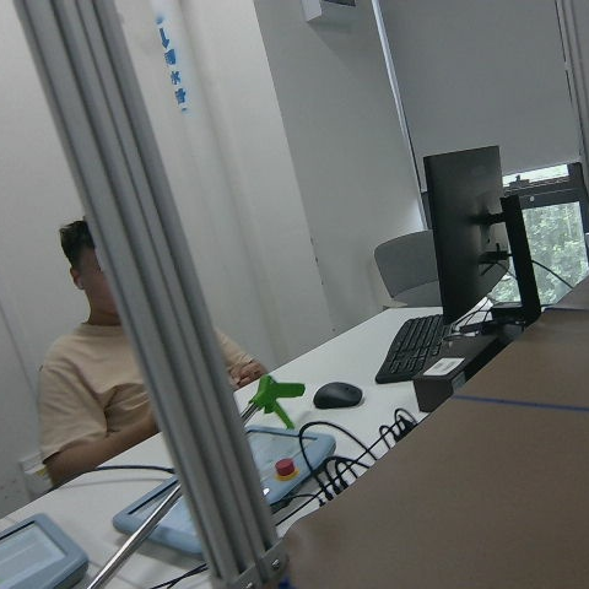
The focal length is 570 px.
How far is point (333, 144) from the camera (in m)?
2.497
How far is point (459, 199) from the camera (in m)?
1.121
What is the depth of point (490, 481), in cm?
59.9
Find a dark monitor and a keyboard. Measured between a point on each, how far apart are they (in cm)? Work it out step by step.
Dark monitor: at (474, 233), depth ≈ 119.2 cm
Keyboard: at (417, 340), depth ≈ 139.7 cm
Difference across the image ≈ 26.1 cm
Depth difference = 139.7 − 119.2 = 20.5 cm
Total distance = √(difference across the image² + depth difference²) = √(26.1² + 20.5²) = 33.2 cm
